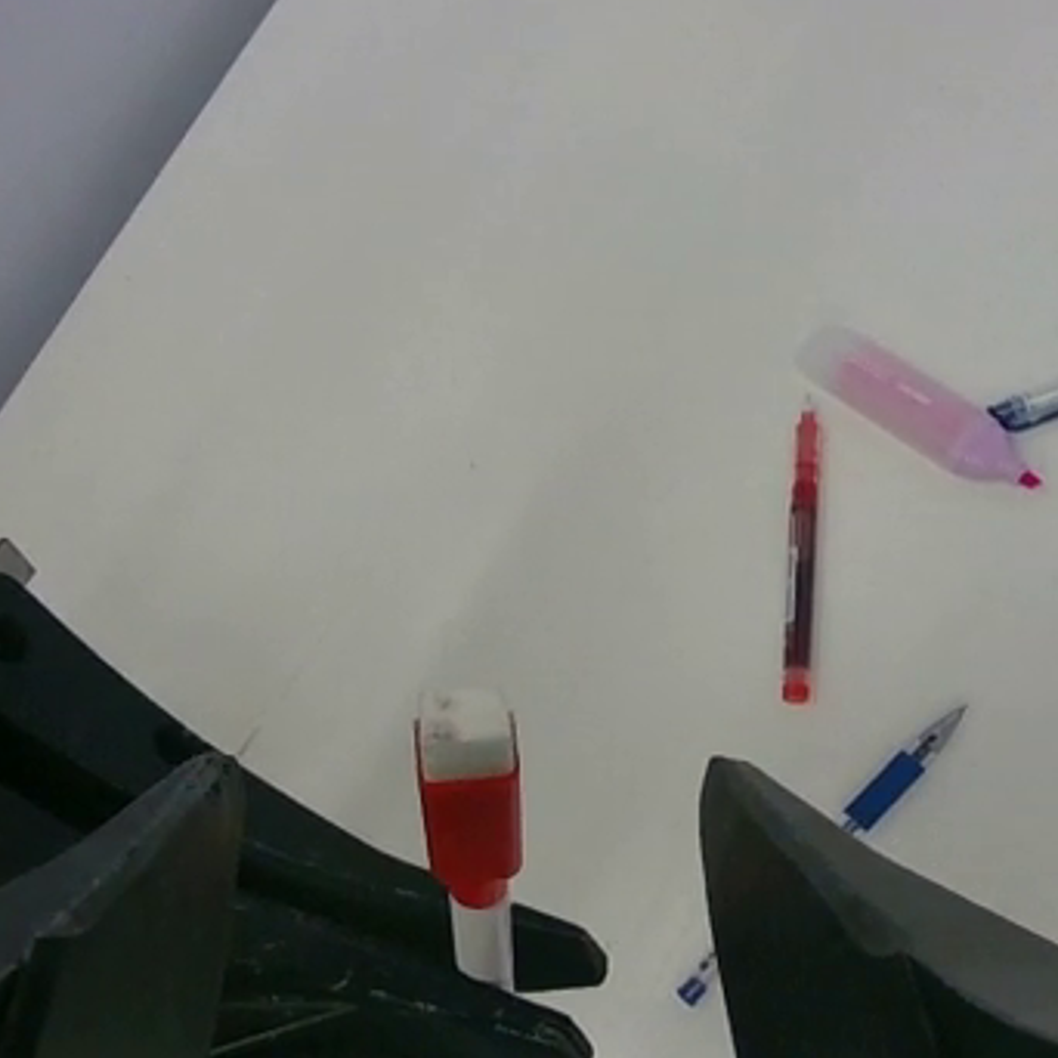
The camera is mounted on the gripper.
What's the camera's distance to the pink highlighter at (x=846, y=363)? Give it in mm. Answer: Approximately 464 millimeters.
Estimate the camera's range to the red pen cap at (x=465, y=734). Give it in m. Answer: Approximately 0.153 meters.
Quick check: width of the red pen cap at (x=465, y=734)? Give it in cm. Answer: Approximately 1.2 centimeters.
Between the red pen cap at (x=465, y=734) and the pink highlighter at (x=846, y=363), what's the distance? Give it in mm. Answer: Approximately 362 millimeters.
